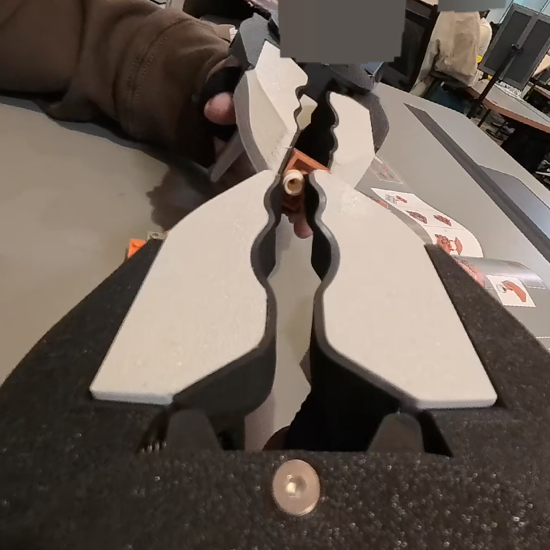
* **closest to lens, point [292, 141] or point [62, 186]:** point [292, 141]
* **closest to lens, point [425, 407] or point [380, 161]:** point [425, 407]
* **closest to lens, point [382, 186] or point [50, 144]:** point [50, 144]
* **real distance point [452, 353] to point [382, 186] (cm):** 34.2
